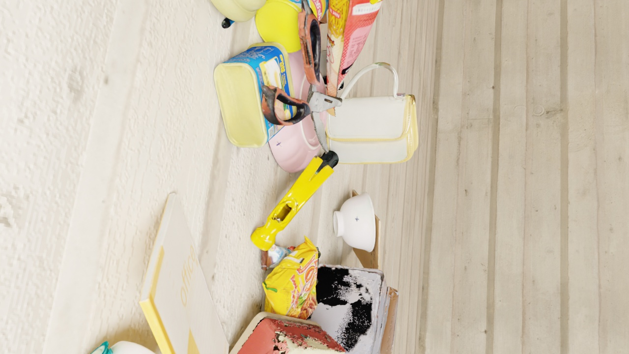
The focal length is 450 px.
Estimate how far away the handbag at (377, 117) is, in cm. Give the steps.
Opposite edges: (374, 63), (374, 164)
Real span: about 18.0 cm
Apparent span = 164 - 63 = 101 px
Depth = focal length * real span / apparent span = 450 * 18.0 / 101 = 80.2 cm
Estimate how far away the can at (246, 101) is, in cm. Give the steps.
Opposite edges: (254, 43), (254, 147)
Real span: about 11.9 cm
Apparent span = 147 - 43 = 104 px
Depth = focal length * real span / apparent span = 450 * 11.9 / 104 = 51.5 cm
